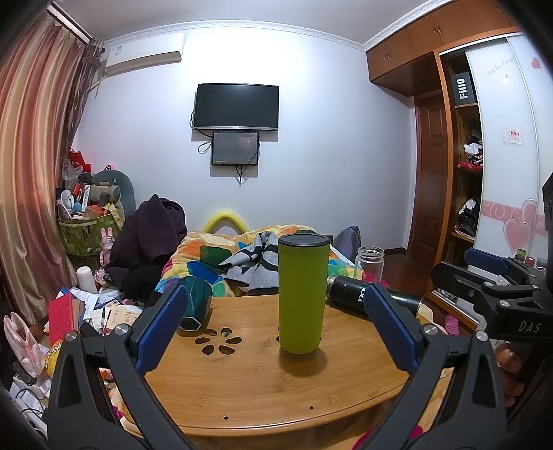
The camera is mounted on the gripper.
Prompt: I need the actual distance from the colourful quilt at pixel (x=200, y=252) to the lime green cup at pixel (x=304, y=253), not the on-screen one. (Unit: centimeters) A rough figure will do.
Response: 76 cm.

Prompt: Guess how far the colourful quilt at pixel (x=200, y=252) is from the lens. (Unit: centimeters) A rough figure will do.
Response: 90 cm.

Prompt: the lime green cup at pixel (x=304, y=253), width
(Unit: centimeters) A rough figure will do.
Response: 6 cm.

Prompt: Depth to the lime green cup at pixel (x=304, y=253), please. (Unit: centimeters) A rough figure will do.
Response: 24 cm.

